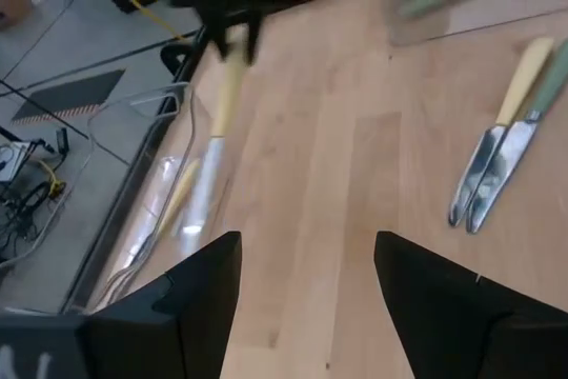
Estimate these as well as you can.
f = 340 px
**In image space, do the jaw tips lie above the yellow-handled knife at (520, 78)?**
No

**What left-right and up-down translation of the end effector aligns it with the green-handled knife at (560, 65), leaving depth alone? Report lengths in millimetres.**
249 mm to the right, then 59 mm up

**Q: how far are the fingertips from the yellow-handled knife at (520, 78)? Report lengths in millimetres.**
333 mm

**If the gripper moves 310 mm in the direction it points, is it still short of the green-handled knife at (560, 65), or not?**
No

